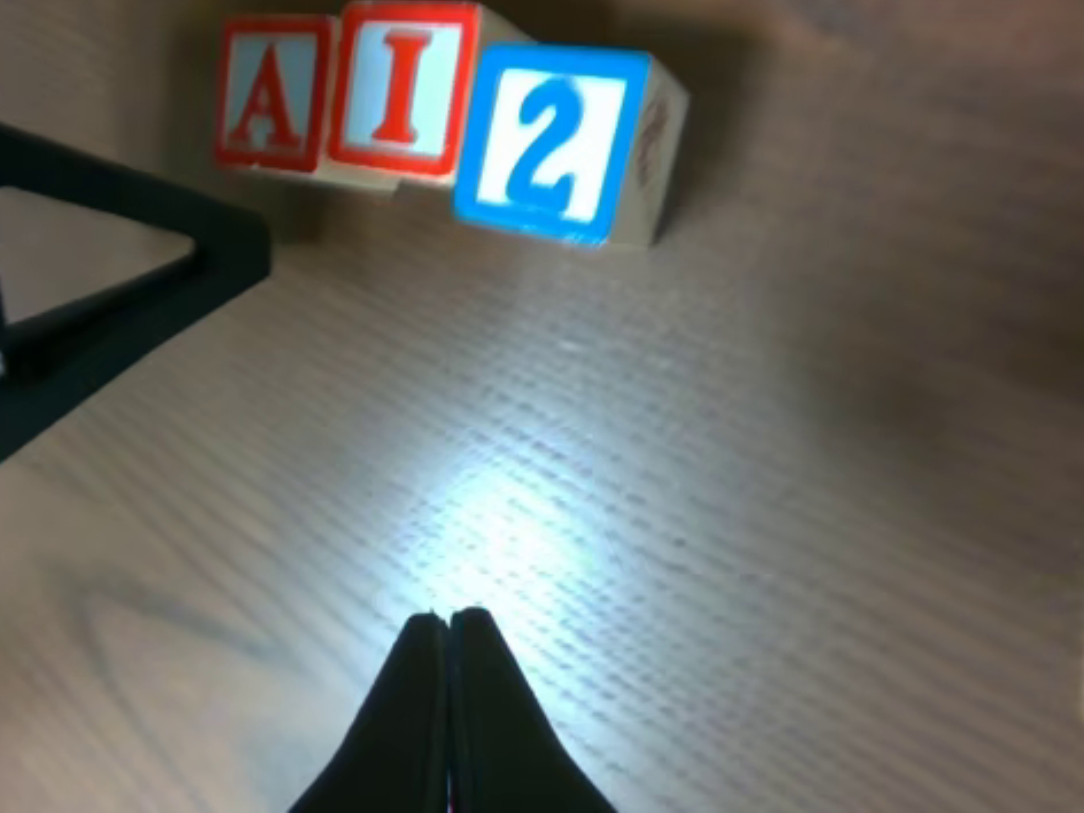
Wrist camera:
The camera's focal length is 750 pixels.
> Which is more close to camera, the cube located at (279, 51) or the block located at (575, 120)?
block
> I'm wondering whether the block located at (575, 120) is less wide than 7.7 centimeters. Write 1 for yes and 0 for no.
1
